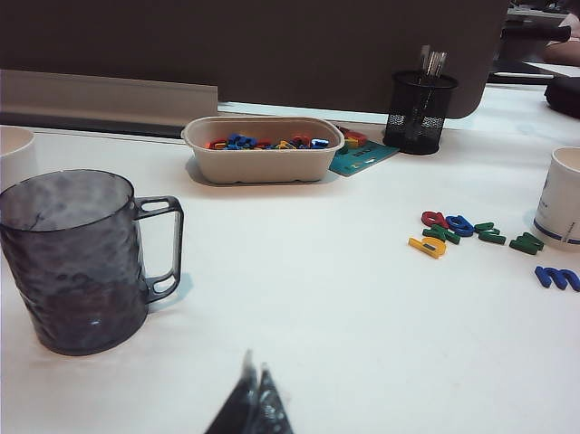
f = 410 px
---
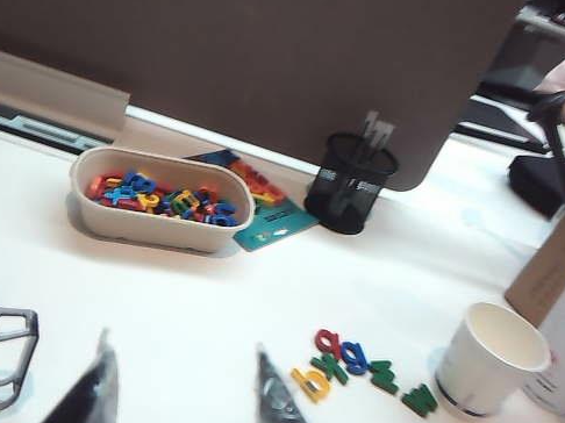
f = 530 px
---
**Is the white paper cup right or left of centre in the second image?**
Right

